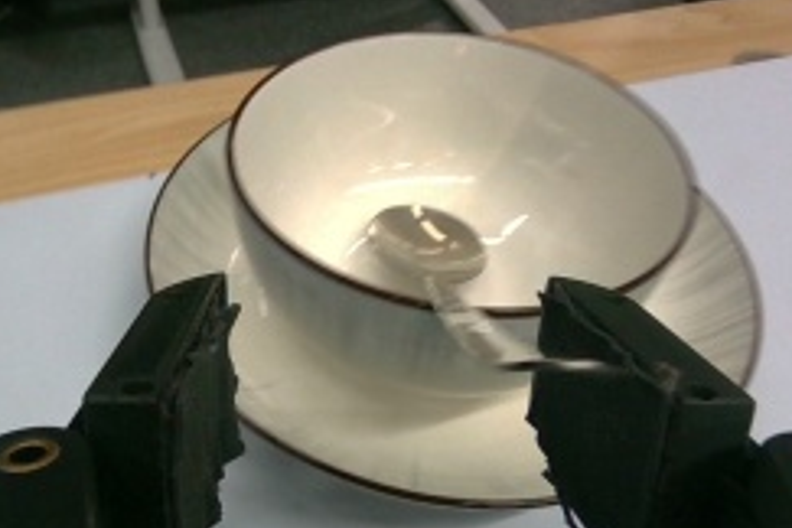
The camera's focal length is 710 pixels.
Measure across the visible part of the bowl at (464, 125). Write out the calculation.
Physical size ≈ 10.3 cm
Edges: (239, 213), (692, 213)
Size in pixels = 692 - 239 = 453 px
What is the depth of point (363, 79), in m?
0.206
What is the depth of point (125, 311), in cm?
22.9
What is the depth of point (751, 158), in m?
0.295
